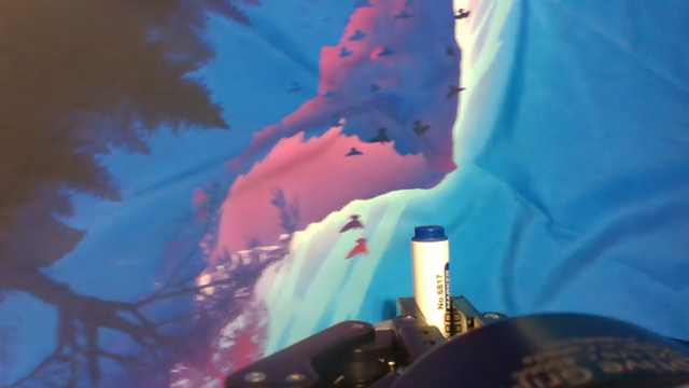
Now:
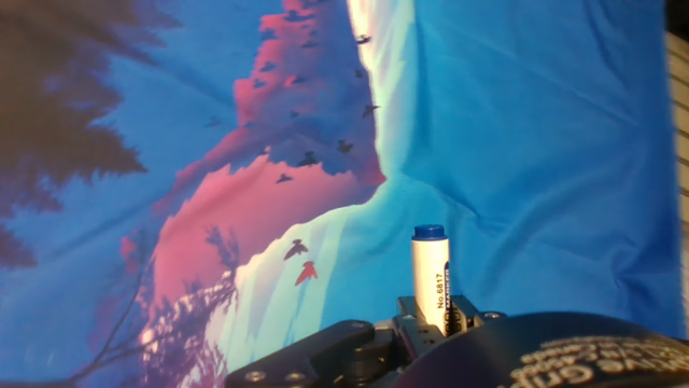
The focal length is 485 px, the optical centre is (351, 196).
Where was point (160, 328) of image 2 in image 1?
[218, 274]
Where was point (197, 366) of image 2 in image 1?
[243, 315]
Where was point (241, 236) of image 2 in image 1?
[303, 203]
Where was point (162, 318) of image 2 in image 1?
[220, 266]
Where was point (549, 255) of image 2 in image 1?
[621, 274]
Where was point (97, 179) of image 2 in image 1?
[183, 130]
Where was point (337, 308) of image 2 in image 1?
[382, 287]
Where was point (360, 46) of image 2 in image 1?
[456, 22]
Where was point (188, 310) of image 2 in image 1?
[245, 264]
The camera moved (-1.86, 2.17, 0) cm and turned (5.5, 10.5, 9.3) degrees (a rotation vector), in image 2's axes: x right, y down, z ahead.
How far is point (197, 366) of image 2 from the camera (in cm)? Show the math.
In image 1: (243, 315)
Lens distortion: small
With the camera's turn undone = (243, 315) rotated by (-5.5, -10.5, -9.3) degrees = (167, 399)
Parallax in y = 399 − 366 = 33 px
Pixels from centre = 399 − 196 = 203 px
Depth = (focal length × move down − pixels from centre × move ahead) ÷ parallax = (485 × 2.17 − 203 × 0) ÷ 33 = (1052.45 − 0) ÷ 33 = 1052.45 ÷ 33 = 31.9 cm
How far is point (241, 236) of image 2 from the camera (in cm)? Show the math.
In image 1: (303, 203)
Lens distortion: small
With the camera's turn undone = (303, 203) rotated by (-5.5, -10.5, -9.3) degrees = (216, 266)
Parallax in y = 266 − 236 = 30 px
Pixels from centre = 266 − 196 = 70 px
Depth = (focal length × move down − pixels from centre × move ahead) ÷ parallax = (485 × 2.17 − 70 × 0) ÷ 30 = (1052.45 − 0) ÷ 30 = 1052.45 ÷ 30 = 35.1 cm
